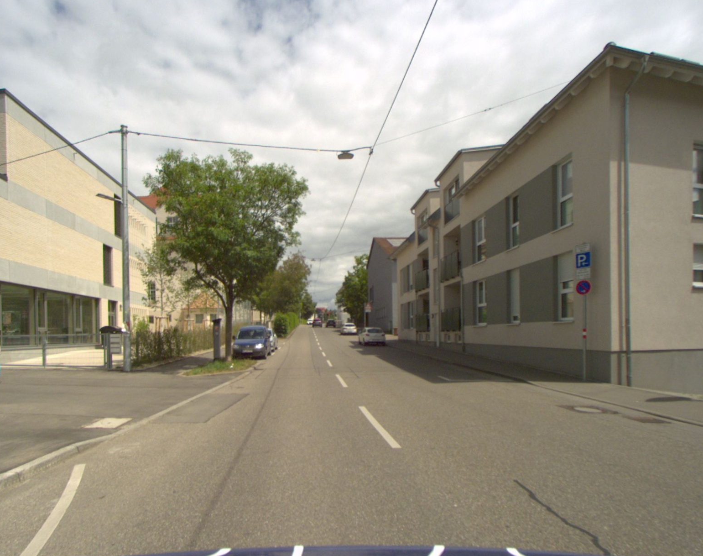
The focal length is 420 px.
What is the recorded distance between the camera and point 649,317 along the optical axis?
12.2 meters

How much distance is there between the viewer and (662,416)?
829 cm

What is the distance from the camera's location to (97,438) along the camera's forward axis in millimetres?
5924

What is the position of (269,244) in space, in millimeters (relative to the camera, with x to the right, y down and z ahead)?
(-3376, -1306, 16629)

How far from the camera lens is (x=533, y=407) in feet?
29.7

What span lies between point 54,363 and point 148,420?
42.9 feet

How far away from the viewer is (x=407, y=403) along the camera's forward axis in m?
9.08

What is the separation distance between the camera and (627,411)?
8672mm

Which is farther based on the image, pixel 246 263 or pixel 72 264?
pixel 72 264

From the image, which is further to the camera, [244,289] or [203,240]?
[244,289]

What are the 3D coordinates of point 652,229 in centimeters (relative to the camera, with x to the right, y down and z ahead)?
(790, -118, 1259)

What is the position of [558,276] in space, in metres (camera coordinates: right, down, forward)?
(6.45, 0.05, 14.39)

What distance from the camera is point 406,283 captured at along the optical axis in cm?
3442

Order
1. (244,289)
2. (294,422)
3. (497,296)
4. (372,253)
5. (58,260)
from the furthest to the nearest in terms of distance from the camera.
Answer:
(372,253)
(58,260)
(497,296)
(244,289)
(294,422)

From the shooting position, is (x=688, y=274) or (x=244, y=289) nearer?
(x=688, y=274)

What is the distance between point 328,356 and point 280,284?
24.9 meters

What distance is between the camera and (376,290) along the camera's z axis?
61.5 metres

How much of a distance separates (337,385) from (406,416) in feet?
14.1

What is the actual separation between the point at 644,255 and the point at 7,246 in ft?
75.1

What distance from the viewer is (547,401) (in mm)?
10060

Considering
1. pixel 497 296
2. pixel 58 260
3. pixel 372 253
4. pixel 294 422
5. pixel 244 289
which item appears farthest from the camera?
pixel 372 253

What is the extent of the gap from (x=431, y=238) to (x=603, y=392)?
18.0 meters

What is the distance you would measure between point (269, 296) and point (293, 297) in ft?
14.3
